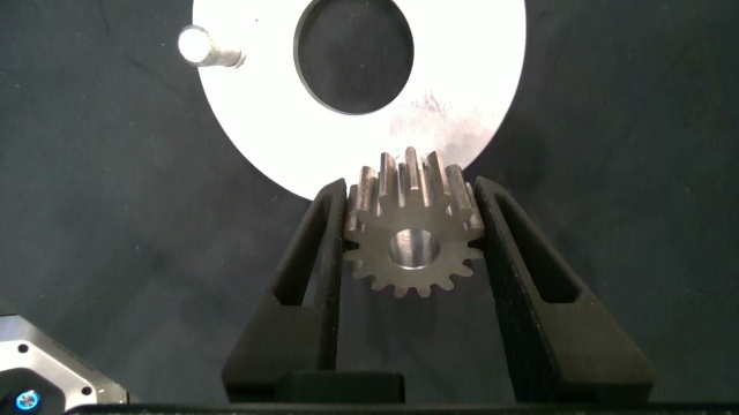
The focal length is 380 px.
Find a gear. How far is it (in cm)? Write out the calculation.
Position in the image: (413, 220)
Endpoints: (347, 220), (483, 225)
Apparent span = sqrt((483 - 347)^2 + (225 - 220)^2) = 136 px
Actual span ≈ 3.7 cm
Distance from the camera = focal length * actual span / apparent span = 380 * 3.7 / 136 = 10.3 cm
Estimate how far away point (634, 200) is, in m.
0.171
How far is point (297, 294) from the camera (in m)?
0.086
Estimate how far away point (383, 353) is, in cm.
22.0
